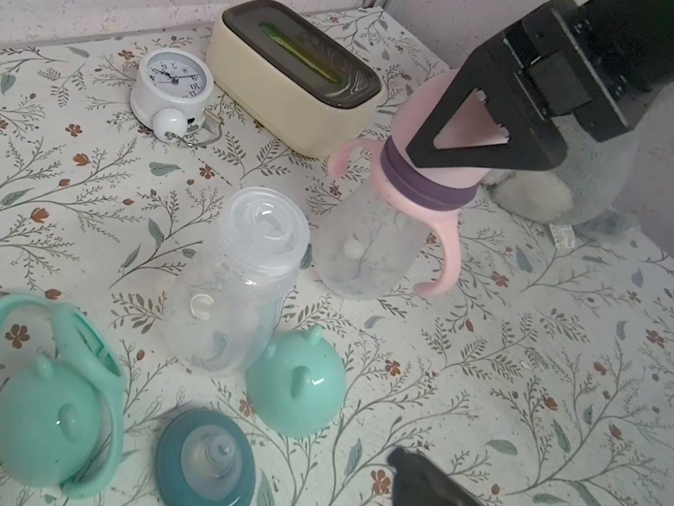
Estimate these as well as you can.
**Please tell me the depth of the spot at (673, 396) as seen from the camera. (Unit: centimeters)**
I'd say 54.7 cm.

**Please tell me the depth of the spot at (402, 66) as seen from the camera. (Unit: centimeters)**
I'd say 71.5 cm.

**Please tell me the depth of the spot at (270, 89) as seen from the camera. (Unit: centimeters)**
I'd say 48.0 cm.

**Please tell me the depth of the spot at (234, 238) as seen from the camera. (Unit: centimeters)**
I'd say 25.2 cm.

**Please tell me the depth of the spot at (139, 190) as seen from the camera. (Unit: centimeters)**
I'd say 38.6 cm.

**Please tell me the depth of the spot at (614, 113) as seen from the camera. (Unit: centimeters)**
I'd say 25.7 cm.

